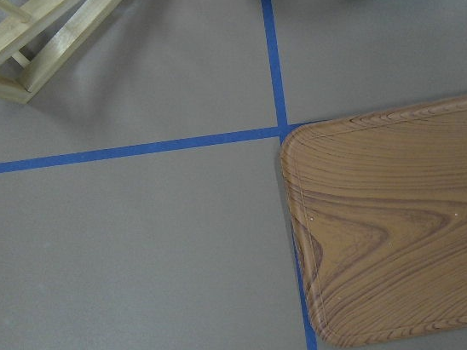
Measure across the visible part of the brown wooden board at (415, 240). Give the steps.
True size ~ 21.2 cm
Edge pixels: (392, 111), (432, 331)
Apparent size = sqrt((432 - 392)**2 + (331 - 111)**2) = 224 px
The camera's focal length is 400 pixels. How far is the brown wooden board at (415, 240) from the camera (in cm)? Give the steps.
Distance = focal length * true size / apparent size = 400 * 21.2 / 224 = 37.9 cm
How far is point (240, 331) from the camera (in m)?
0.39
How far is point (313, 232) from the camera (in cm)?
37.9
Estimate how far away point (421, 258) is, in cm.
37.4
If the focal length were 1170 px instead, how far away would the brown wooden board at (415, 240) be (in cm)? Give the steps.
Distance = focal length * true size / apparent size = 1170 * 21.2 / 224 = 110.7 cm
